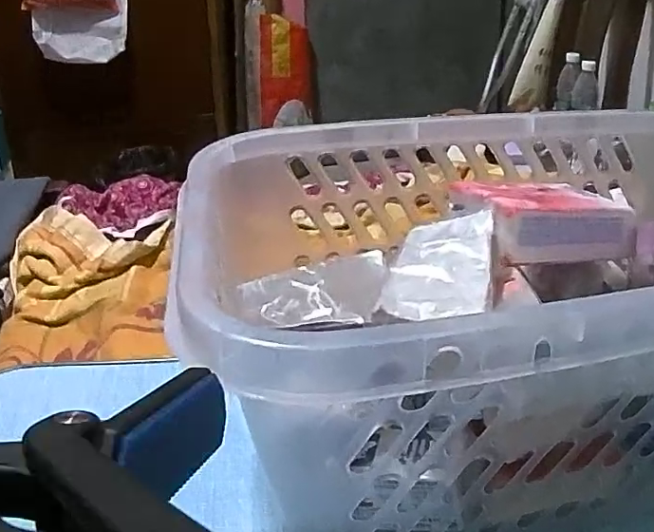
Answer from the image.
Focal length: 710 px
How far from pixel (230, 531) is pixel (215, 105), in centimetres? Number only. 216.4
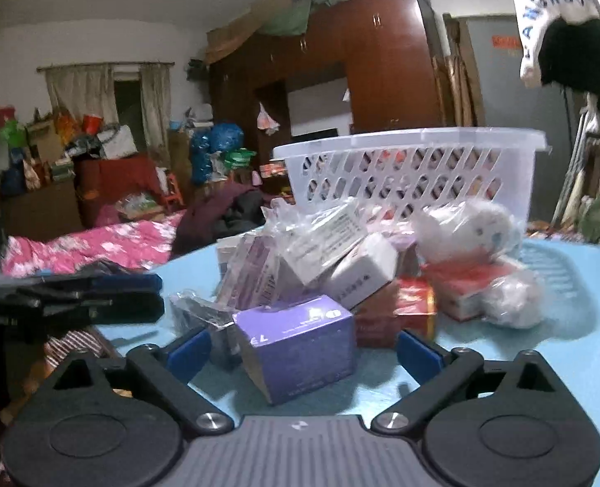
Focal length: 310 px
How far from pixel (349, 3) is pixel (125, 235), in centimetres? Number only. 260.0
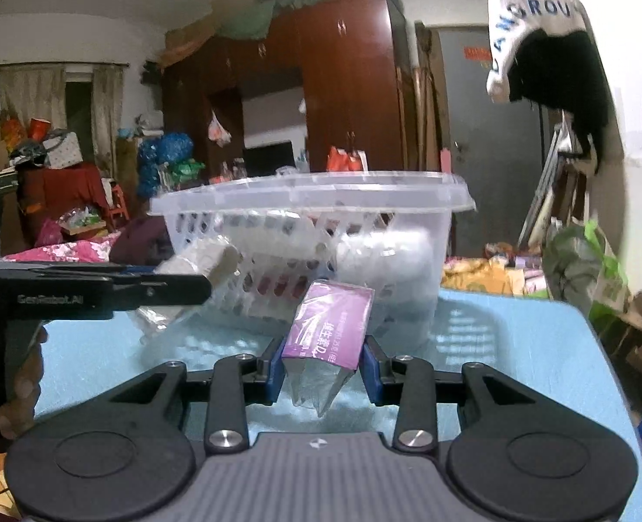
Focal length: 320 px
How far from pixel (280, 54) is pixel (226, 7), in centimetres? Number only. 102.5
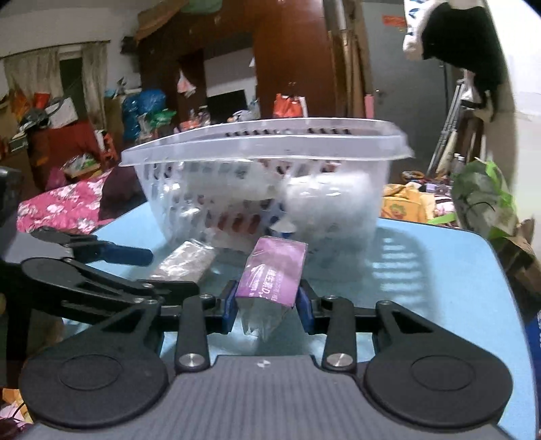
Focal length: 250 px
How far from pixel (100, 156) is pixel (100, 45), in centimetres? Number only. 188.1
